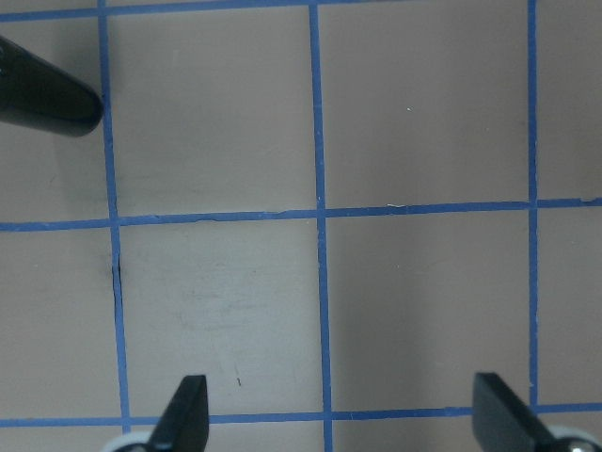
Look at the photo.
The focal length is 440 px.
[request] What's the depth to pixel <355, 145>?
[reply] 49.4 centimetres from the camera.
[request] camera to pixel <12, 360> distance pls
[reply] Estimated at 51.6 centimetres.
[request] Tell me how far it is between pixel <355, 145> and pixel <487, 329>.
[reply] It comes to 26.0 centimetres.
